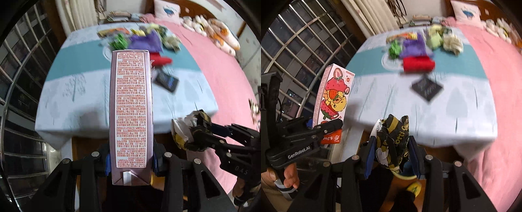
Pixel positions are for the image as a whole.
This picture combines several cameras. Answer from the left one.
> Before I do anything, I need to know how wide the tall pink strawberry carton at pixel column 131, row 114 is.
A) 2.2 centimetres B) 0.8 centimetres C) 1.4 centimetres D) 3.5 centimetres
D
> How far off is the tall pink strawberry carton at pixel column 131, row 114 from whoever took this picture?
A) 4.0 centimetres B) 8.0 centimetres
B
